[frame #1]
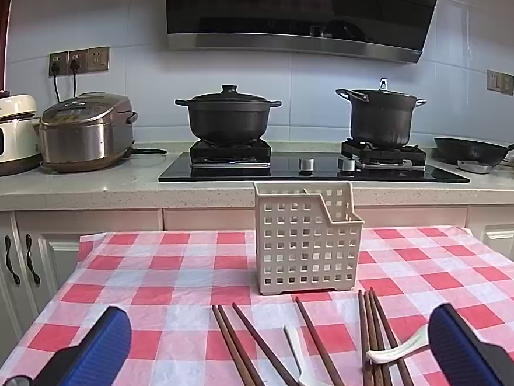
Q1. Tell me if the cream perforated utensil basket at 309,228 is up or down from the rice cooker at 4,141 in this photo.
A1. Down

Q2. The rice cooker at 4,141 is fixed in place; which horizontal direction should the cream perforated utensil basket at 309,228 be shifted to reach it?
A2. Left

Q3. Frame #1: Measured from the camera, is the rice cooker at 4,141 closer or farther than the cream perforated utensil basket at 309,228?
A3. Farther

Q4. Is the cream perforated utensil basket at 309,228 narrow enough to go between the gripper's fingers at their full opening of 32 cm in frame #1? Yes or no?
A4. Yes

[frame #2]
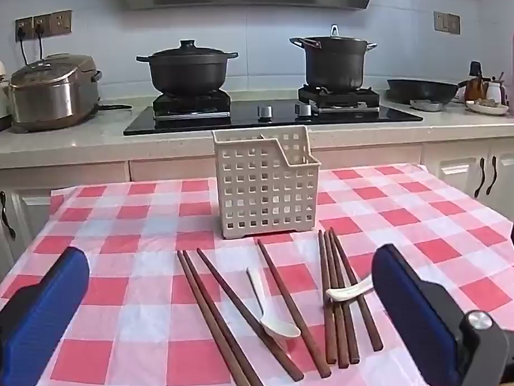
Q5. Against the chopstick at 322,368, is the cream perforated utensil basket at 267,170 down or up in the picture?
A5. Up

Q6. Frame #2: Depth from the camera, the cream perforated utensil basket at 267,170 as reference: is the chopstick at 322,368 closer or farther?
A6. Closer

